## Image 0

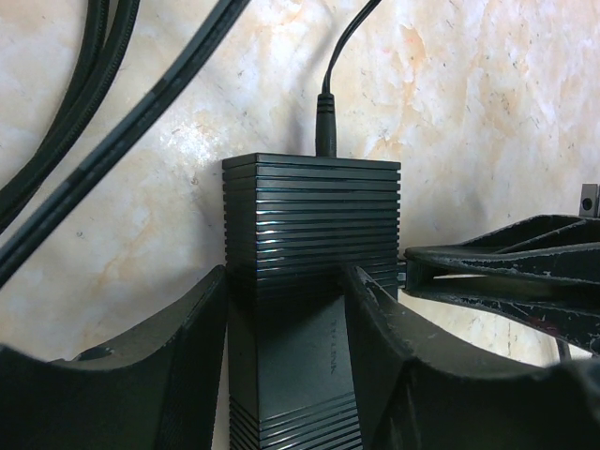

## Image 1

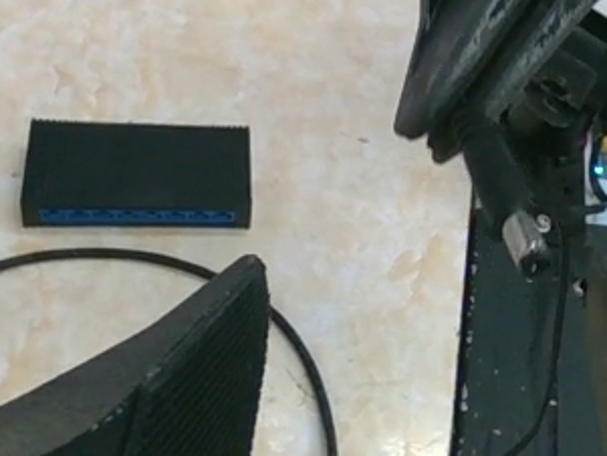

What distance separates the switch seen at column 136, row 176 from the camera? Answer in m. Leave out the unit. 0.575
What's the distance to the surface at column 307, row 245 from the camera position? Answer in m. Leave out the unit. 0.594
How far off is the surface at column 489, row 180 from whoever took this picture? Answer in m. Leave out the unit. 0.145
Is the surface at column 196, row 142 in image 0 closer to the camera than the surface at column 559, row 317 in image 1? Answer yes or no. yes
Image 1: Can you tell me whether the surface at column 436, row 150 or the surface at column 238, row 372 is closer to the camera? surface at column 238, row 372
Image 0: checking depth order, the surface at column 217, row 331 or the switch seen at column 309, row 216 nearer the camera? surface at column 217, row 331
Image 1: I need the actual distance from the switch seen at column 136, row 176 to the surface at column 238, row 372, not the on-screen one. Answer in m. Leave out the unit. 0.463
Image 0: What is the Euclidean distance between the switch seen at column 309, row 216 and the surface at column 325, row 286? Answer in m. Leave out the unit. 0.026
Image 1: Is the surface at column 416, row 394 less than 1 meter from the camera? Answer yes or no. yes
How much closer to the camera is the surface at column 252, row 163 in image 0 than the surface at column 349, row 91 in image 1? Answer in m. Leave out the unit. 0.539
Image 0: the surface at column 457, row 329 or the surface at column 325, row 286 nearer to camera surface at column 325, row 286
